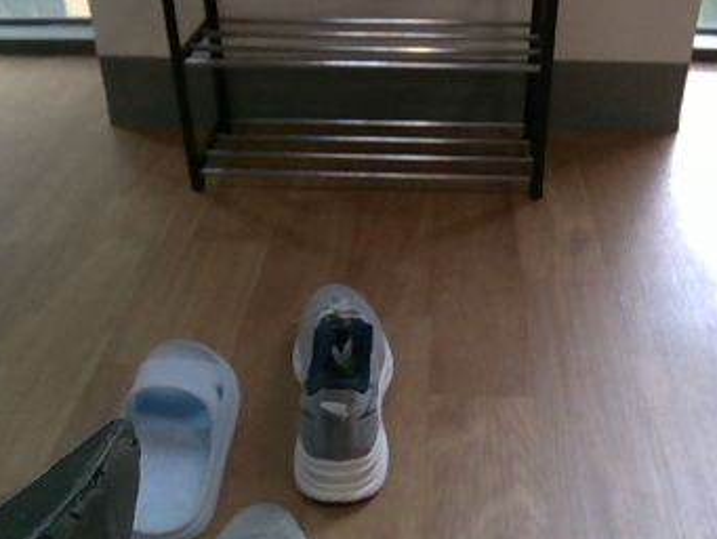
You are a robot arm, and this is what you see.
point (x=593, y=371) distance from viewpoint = 87.2 cm
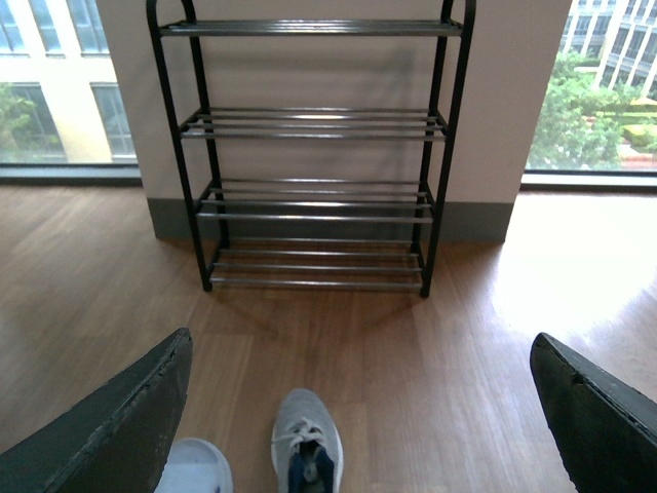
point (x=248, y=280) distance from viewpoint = 94.3 cm
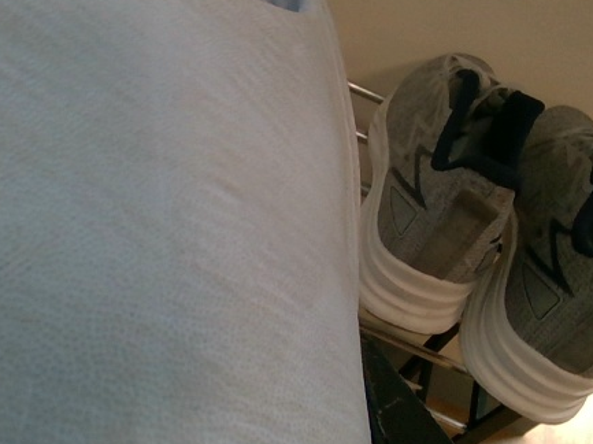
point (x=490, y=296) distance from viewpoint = 28.6 cm
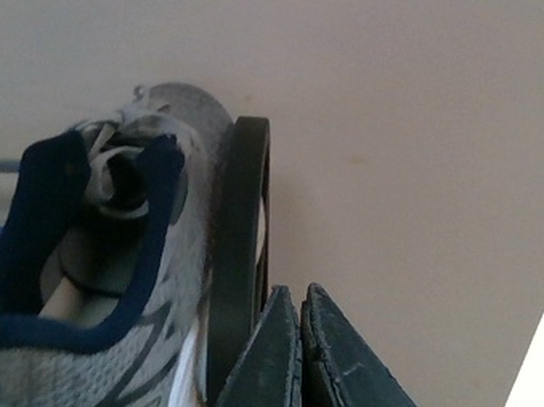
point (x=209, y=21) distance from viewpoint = 38.0 cm
